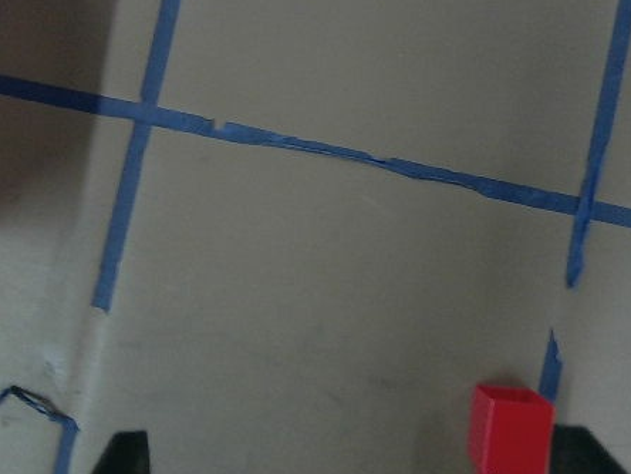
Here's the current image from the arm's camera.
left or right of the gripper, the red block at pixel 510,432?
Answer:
Right, that's it.
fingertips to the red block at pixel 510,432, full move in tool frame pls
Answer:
Move the gripper 8.9 cm right, 6.7 cm down and 14.8 cm forward.
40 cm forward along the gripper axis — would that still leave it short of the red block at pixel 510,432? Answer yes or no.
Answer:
No.
